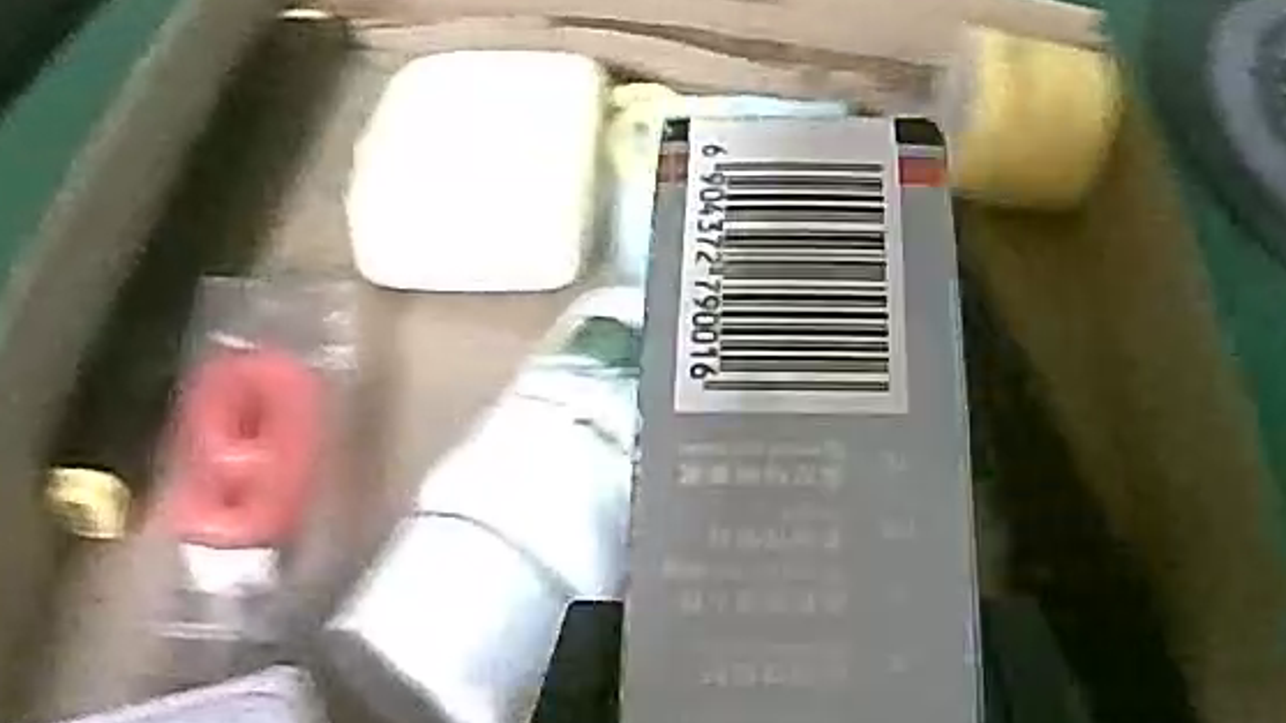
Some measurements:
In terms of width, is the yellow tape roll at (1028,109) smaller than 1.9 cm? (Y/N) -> N.
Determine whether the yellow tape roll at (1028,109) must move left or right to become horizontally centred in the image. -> left
